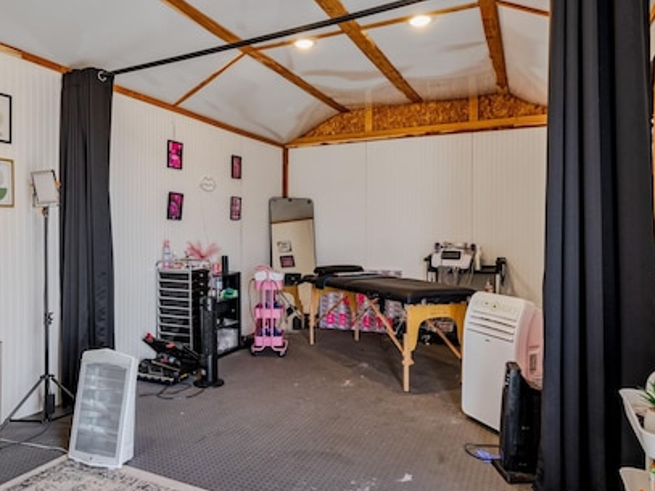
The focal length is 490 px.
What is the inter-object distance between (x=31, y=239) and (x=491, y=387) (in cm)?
328

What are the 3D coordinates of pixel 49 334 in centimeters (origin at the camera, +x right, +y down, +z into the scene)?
(-199, 63, 327)

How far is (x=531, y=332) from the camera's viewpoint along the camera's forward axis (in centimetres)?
325

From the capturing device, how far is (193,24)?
336 centimetres

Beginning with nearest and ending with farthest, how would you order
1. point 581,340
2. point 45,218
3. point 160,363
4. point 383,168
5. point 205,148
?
point 581,340 < point 45,218 < point 160,363 < point 205,148 < point 383,168

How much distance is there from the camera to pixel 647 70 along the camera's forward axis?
222 centimetres

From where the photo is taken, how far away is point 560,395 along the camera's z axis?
2.35 metres

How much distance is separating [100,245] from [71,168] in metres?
0.59

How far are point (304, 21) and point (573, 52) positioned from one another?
188cm

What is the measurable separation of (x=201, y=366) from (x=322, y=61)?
2.93m

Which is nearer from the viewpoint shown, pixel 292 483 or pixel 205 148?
pixel 292 483

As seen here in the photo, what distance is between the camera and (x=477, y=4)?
346cm

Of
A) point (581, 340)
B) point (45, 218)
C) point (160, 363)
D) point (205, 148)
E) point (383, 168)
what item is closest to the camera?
point (581, 340)

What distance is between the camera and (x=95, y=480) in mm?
2396

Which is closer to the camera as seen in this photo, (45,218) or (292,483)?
(292,483)

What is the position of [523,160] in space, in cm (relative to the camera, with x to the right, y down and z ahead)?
(207, -92, 560)

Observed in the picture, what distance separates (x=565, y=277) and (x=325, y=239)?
442 centimetres

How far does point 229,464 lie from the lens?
8.71 feet

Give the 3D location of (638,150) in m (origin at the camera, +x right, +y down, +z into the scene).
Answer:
(1.25, -0.39, 2.20)

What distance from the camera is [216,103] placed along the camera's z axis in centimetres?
498

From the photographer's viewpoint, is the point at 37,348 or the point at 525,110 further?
the point at 525,110

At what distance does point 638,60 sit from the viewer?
2.21 metres

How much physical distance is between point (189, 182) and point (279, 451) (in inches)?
120
